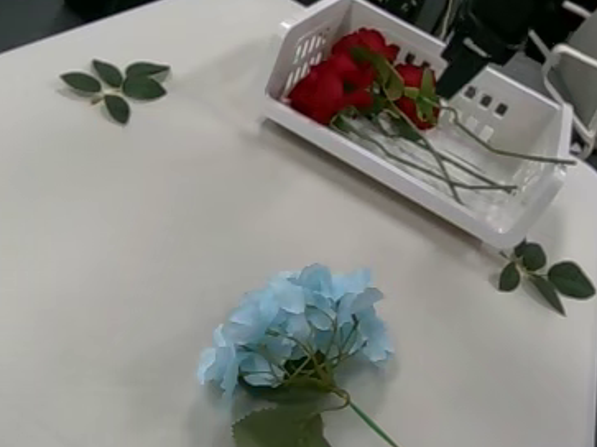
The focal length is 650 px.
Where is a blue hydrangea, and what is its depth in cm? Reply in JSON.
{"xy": [267, 336], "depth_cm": 45.2}
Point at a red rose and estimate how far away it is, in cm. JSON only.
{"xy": [369, 40], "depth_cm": 90.2}
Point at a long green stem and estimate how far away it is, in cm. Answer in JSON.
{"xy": [352, 405], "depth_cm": 51.6}
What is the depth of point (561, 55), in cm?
182.4
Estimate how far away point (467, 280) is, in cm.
70.0
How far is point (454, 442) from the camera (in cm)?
52.3
